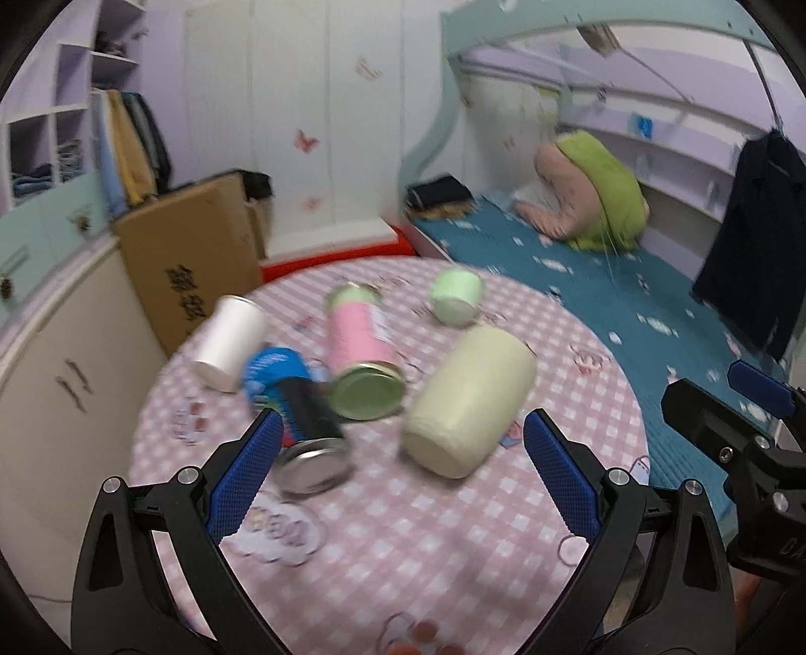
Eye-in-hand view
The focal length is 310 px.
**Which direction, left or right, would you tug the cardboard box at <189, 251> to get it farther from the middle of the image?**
Left.

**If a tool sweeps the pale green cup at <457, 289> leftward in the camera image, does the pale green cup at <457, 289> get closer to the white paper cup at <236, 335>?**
Yes.

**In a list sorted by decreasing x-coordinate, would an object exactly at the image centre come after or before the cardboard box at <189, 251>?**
Before.

